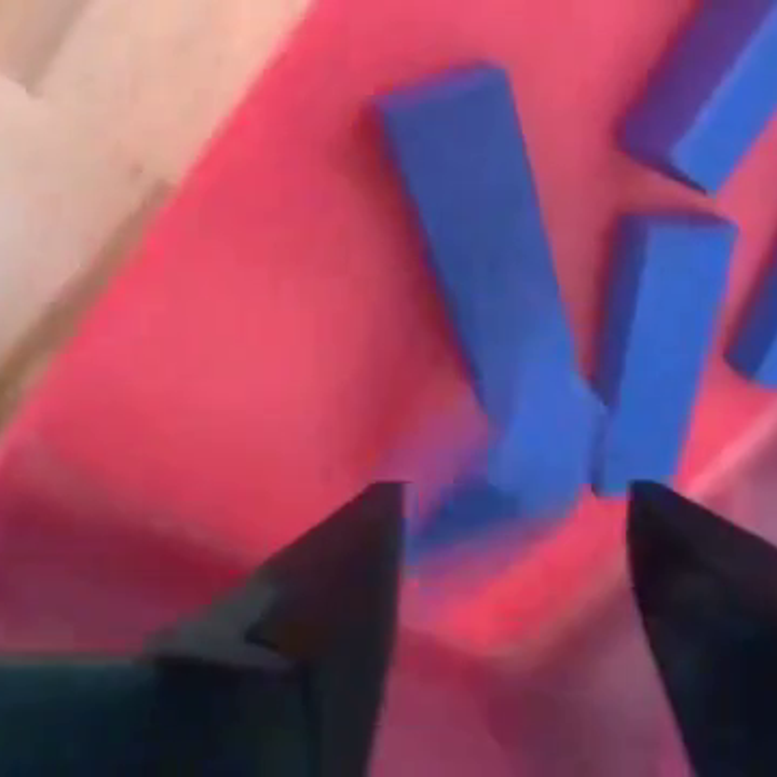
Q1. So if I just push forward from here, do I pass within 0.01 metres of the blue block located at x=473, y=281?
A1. Nope.

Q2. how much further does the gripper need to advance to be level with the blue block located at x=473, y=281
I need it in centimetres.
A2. 5.1 centimetres.

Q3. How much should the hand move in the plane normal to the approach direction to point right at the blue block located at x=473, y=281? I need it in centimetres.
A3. Left: 0.7 centimetres, up: 2.7 centimetres.

